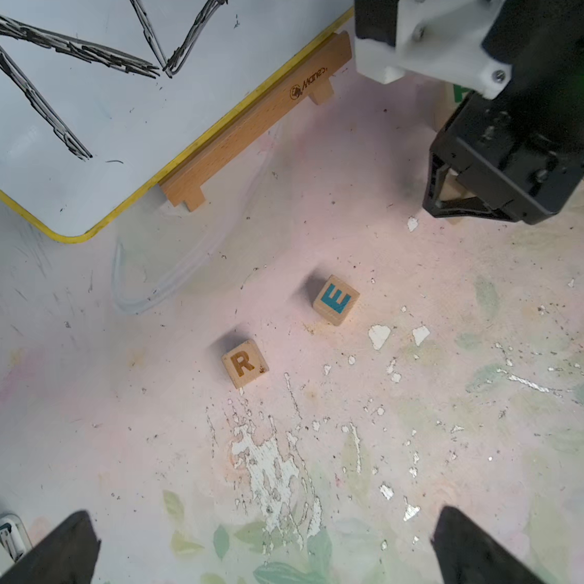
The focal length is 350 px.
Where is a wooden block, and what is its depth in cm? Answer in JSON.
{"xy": [245, 364], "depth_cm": 29.5}
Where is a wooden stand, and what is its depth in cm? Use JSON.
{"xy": [304, 82], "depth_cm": 28.4}
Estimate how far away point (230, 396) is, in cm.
32.4
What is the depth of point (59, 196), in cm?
27.1
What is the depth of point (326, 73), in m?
0.29
